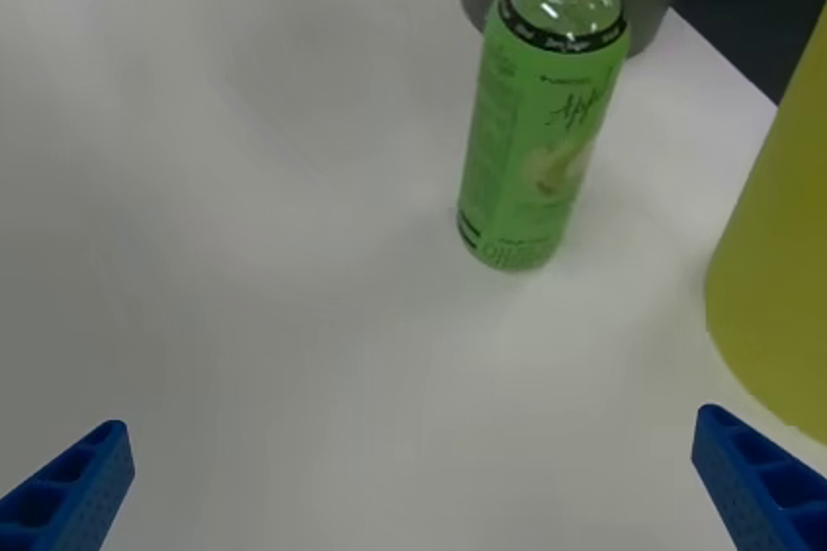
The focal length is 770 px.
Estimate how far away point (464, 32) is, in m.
0.57
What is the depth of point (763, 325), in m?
0.38
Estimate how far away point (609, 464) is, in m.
0.37
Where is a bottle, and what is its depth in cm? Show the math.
Location: (552, 53)
Edge pixels: (481, 61), (607, 103)
Size in pixels = sqrt((607 - 481)**2 + (103 - 61)**2) = 133 px
Real size ~ 5.9 cm
Depth = focal length * real size / size in pixels = 770 * 5.9 / 133 = 34.2 cm
